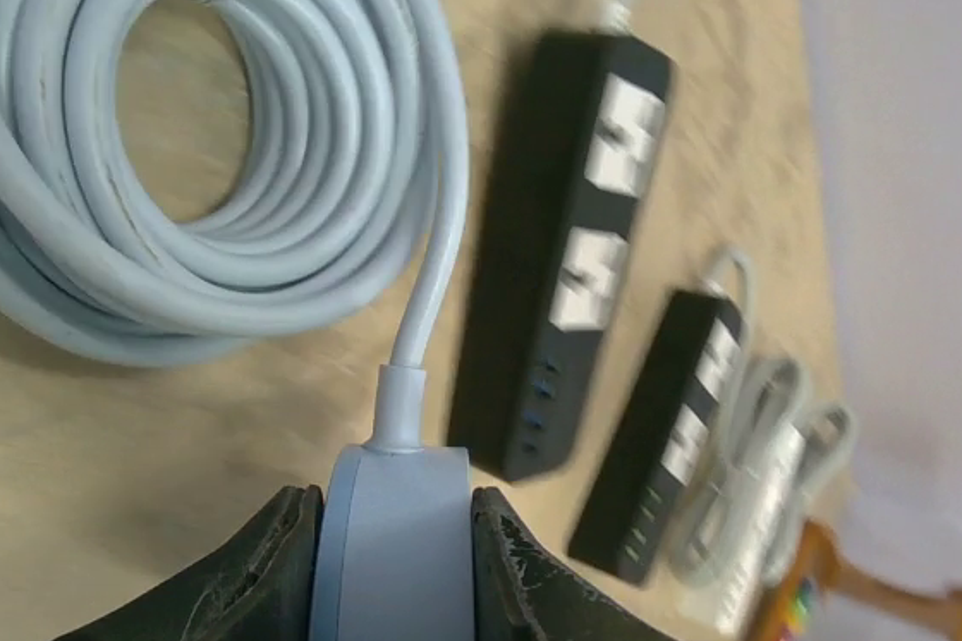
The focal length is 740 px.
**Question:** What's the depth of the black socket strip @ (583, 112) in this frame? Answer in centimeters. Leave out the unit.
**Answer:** 24

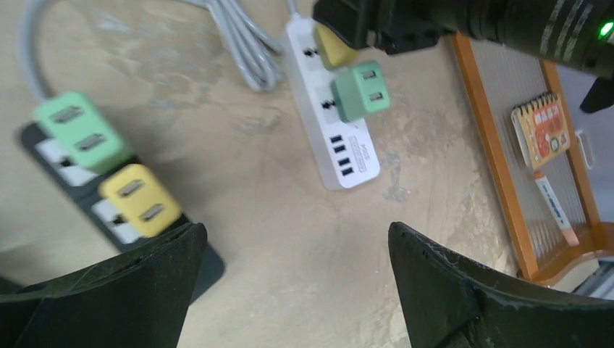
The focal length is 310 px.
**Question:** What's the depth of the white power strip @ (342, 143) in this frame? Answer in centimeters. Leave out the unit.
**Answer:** 29

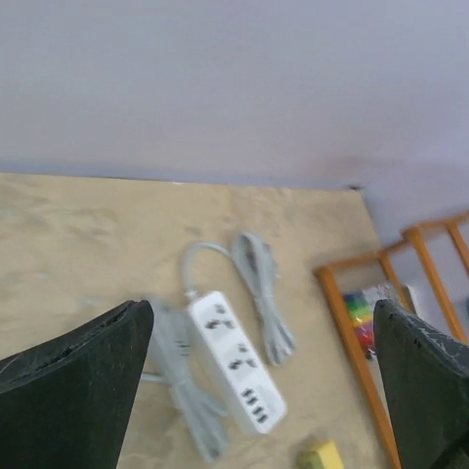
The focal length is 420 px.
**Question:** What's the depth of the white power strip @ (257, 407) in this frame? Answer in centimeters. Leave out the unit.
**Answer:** 45

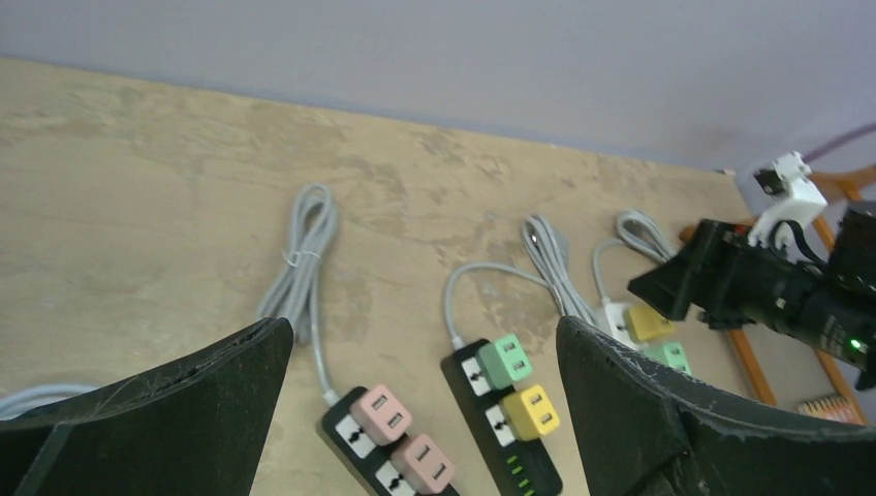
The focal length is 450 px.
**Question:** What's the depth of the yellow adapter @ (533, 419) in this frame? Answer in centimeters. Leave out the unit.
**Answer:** 38

